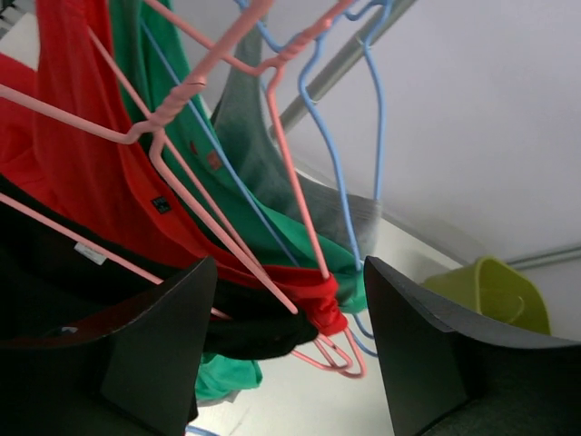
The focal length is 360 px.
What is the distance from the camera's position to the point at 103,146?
291 mm

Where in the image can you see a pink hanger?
(227,232)

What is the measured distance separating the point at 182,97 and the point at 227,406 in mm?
505

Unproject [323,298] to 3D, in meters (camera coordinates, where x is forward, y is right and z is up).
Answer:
(0.231, 0.020, -0.048)

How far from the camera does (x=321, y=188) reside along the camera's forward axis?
28.3 cm

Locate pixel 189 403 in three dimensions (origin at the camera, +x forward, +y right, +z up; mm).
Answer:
(114, -33, -58)

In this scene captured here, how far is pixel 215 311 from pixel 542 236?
34.50 inches

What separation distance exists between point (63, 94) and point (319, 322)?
28.2 cm

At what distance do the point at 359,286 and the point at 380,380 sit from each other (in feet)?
1.703

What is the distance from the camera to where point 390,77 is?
0.543 meters

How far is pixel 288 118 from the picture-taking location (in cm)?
45.6

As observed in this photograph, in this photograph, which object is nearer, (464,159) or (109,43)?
(109,43)

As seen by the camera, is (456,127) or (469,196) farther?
(469,196)

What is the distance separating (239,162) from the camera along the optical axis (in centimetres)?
37.3

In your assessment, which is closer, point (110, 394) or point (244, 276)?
point (110, 394)

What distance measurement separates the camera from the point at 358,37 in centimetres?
34.5

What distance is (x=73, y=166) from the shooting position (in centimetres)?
31.6

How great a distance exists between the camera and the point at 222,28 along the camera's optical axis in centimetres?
52.2
